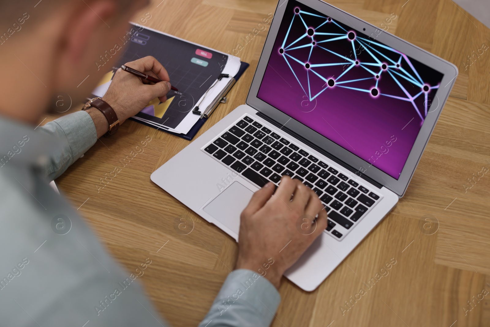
Prompt: Need to know the nearer one: the shirt cuff at <251, 292> or the wristwatch.
a: the shirt cuff
b: the wristwatch
Response: a

Prompt: I'd like the distance from the camera to the laptop keyboard.
a: 189.4 cm
b: 46.6 cm
c: 118.7 cm
d: 74.4 cm
Response: d

Prompt: whether the pen at <142, 75> is farther from the viewer than point <119, 226>
a: No
b: Yes
Response: b

Prompt: Need depth of point <359, 2> from the camera.
a: 156.0 cm
b: 104.4 cm
c: 348.2 cm
d: 233.1 cm
Response: b

Prompt: What depth does the camera see point <272, 146> at?
a: 76.4 cm
b: 41.5 cm
Response: a

